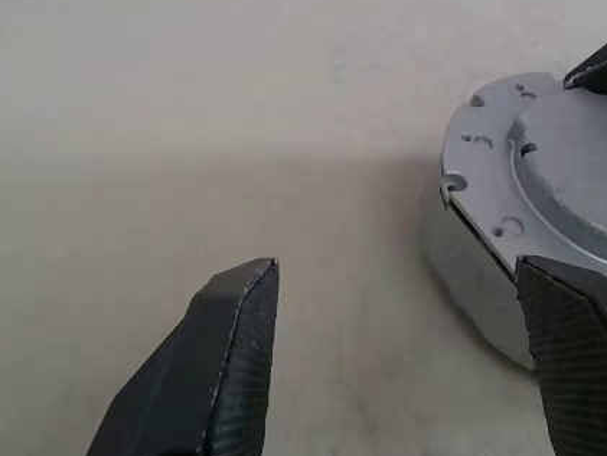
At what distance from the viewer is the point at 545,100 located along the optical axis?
0.16 m

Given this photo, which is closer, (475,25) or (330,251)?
(330,251)

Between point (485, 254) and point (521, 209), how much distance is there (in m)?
0.02

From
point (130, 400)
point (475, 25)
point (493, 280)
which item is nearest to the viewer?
point (130, 400)

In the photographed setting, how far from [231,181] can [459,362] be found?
8.7 cm

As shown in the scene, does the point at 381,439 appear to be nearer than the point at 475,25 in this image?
Yes

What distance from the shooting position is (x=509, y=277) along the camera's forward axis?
12.5cm

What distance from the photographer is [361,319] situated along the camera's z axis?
151 mm

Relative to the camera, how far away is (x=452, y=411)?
5.39 inches

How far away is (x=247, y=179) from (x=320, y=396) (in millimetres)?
73

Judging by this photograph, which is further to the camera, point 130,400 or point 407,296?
point 407,296

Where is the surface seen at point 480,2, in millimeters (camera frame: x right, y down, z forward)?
(82, -104, 257)

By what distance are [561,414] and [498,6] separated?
22.2 cm

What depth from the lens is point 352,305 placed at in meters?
0.15

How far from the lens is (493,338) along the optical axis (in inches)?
5.54

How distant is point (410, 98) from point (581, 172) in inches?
3.38

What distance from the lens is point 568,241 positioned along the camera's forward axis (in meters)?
0.13

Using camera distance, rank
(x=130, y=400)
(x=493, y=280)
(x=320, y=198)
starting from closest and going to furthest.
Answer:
(x=130, y=400) → (x=493, y=280) → (x=320, y=198)

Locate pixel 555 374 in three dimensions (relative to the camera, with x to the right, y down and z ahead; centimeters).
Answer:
(3.8, 2.2, 8.5)

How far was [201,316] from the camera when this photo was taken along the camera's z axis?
0.07 meters

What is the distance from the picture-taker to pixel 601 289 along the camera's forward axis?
7.6 centimetres

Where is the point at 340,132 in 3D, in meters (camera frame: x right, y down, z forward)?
(0.013, -0.033, 0.197)

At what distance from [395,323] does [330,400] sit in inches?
1.09
